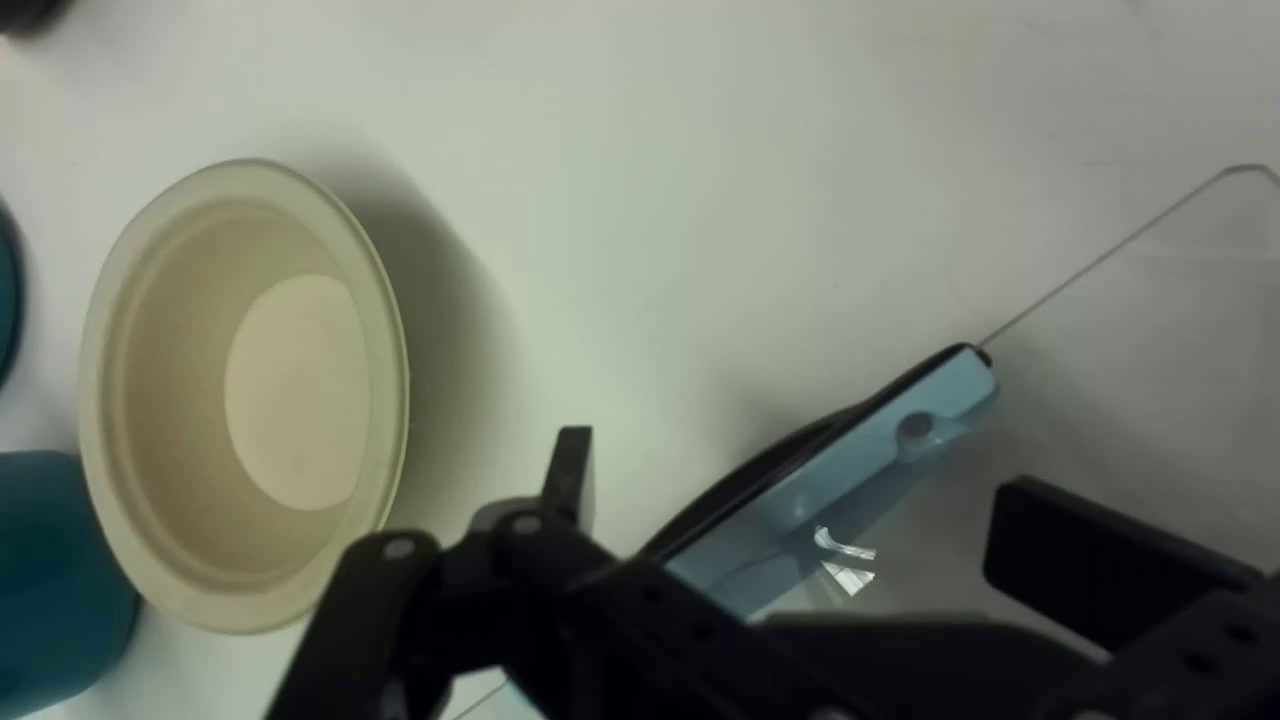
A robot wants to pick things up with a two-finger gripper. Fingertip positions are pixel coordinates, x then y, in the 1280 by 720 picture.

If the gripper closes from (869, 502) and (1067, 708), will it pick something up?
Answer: No

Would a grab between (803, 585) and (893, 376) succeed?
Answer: No

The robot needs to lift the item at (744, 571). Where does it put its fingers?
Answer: [[770, 391], [913, 552]]

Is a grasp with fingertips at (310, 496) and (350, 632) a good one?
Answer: Yes

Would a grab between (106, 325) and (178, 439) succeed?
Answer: No

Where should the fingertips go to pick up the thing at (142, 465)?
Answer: [[285, 152], [286, 284]]

